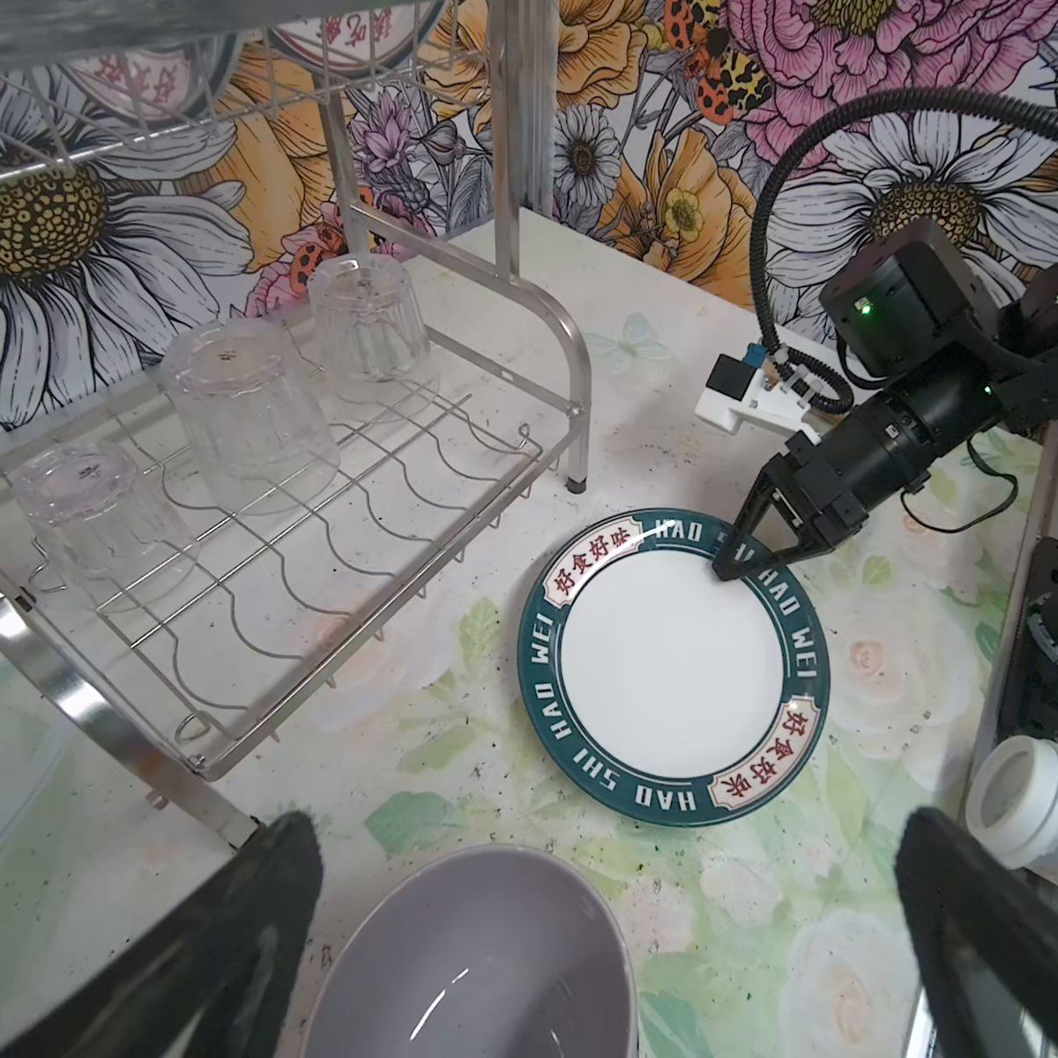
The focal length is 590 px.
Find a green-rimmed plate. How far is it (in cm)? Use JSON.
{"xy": [672, 666], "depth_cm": 41.0}
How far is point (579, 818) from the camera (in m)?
0.342
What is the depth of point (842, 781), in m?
0.373
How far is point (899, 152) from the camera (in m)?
0.614
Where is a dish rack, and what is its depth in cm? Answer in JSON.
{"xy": [184, 674], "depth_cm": 36.9}
